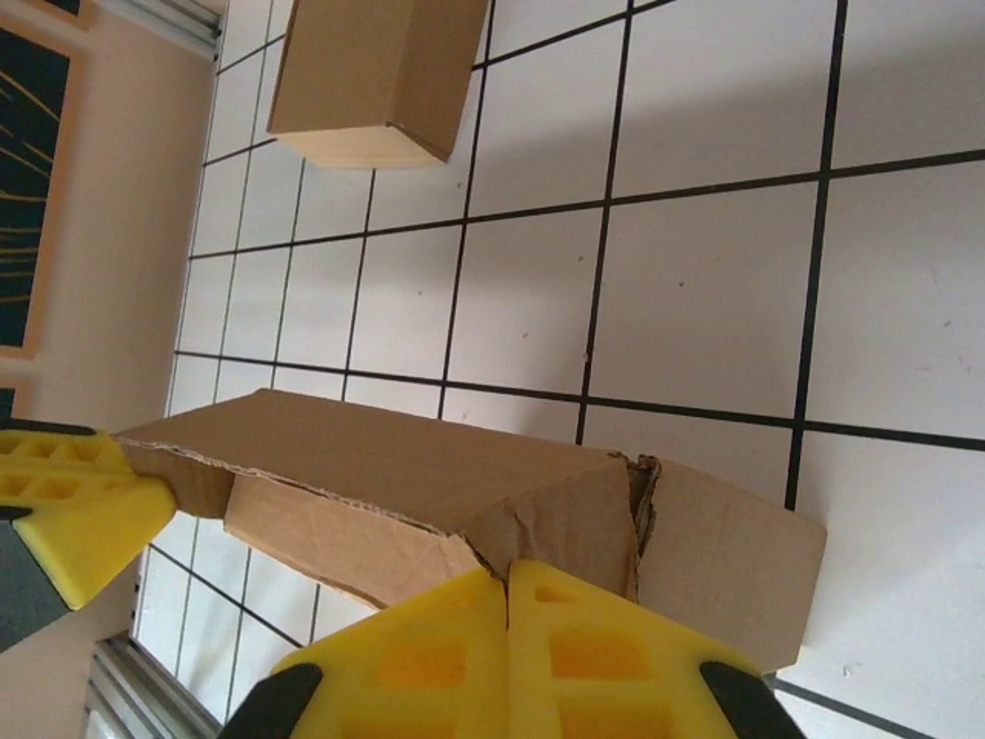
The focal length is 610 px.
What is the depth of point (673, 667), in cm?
6.2
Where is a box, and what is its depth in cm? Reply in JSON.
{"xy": [385, 504], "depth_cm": 10.0}
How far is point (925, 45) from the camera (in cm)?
22.3
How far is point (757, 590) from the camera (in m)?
0.184
